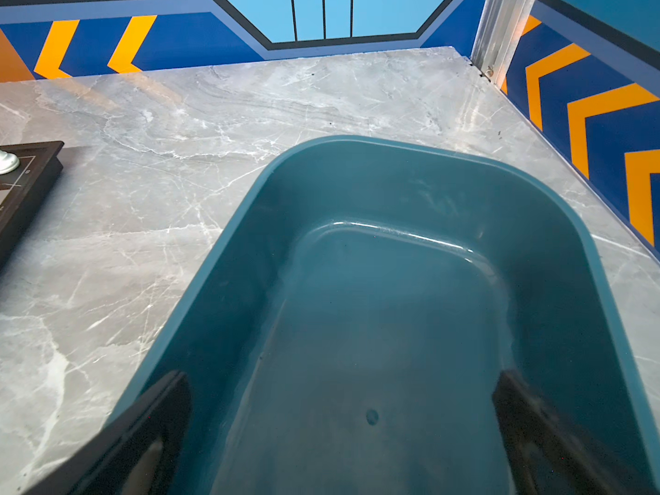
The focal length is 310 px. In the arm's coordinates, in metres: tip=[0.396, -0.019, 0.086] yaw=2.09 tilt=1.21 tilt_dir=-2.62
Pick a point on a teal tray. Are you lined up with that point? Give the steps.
Teal tray: at (399, 271)
Spot straight below the gripper: (338, 434)
Error right in the image ≈ 0.040 m
Error up in the image ≈ 0.083 m
Image right, in the arm's axes = (cos(yaw), sin(yaw)) = (cos(2.09), sin(2.09)) = (-0.496, 0.868)
Image up, in the arm's axes = (-sin(yaw), cos(yaw)) = (-0.868, -0.496)
Move = error right × image right + error up × image up = 0.040 × (-0.496, 0.868) + 0.083 × (-0.868, -0.496) = (-0.092, -0.006) m
New position = tip + move = (0.396, -0.019) + (-0.092, -0.006) = (0.304, -0.025) m
Length of the move = √((-0.092)² + (-0.006)²) = 0.092 m
Lined up (within 0.02 m)? 0.092 ≥ 0.02, so no
